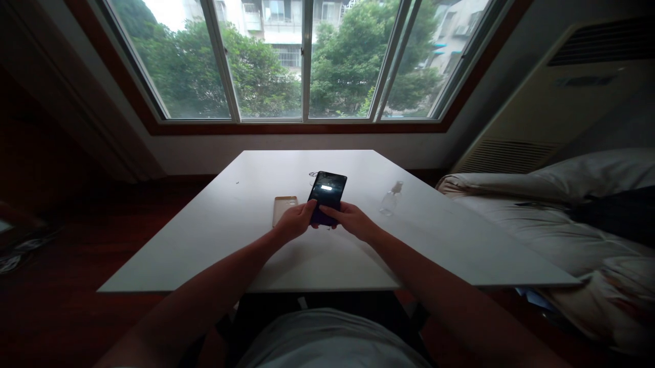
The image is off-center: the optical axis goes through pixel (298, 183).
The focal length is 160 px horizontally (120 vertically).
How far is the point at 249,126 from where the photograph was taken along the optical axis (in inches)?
67.35

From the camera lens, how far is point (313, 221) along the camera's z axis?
36.1 centimetres

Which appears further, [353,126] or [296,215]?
[353,126]

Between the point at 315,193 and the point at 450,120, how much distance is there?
95.32 inches

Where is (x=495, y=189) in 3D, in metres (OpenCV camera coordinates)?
(1.418, 0.057, 1.148)

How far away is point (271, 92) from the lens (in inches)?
259.32

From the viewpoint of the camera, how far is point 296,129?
5.588 feet

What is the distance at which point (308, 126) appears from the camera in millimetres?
1699

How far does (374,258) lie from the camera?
358mm

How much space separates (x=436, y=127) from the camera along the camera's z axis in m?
1.857

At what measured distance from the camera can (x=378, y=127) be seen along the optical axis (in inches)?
70.62

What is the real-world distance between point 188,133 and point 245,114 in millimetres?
5023

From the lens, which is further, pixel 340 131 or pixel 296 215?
pixel 340 131

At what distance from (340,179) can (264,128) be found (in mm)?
1616

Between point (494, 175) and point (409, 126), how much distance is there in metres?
1.062

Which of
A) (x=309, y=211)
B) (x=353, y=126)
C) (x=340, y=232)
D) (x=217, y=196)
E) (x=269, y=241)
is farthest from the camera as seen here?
(x=353, y=126)

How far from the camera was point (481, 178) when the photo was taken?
1200 mm

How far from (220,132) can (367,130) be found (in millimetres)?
1645

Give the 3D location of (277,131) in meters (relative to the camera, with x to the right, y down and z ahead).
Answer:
(-0.240, -0.738, 1.737)

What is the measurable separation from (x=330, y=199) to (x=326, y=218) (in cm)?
5.6

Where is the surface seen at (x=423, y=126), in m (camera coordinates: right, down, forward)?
(1.454, -0.884, 1.866)

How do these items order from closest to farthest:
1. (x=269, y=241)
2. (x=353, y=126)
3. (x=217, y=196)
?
1. (x=269, y=241)
2. (x=217, y=196)
3. (x=353, y=126)

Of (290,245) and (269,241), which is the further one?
(290,245)
